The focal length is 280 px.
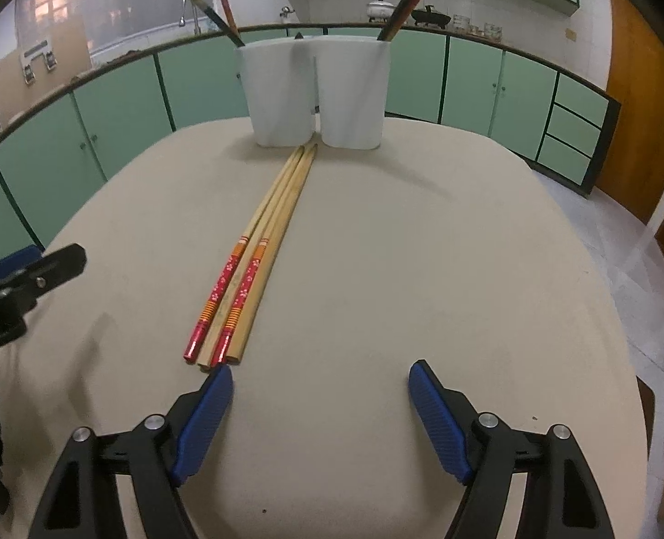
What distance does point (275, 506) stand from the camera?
7.9 centimetres

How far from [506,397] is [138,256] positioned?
0.835ft

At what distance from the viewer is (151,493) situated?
38 mm

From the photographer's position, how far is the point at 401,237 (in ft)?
0.596

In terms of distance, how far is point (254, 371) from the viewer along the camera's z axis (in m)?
0.121

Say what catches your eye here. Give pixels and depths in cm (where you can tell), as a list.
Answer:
- tiled floor [641,262]
- beige table [412,262]: 16.6 cm
- white two-compartment utensil holder [352,92]: 22.8 cm

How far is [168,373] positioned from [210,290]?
0.055 m

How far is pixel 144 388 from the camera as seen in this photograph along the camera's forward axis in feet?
0.363

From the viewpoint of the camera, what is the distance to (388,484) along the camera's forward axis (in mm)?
85

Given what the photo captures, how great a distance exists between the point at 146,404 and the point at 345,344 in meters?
0.107

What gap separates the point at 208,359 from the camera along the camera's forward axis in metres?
0.120

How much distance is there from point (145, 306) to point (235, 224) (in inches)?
3.41

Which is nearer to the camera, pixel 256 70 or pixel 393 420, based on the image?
pixel 393 420

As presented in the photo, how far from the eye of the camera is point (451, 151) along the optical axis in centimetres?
28.7

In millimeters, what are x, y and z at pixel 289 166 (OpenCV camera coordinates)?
(-39, -96, 246)

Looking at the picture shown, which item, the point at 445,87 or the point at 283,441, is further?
the point at 445,87

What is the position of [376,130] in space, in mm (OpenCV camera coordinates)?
(47, -145, 264)

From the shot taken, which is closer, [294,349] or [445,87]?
[294,349]
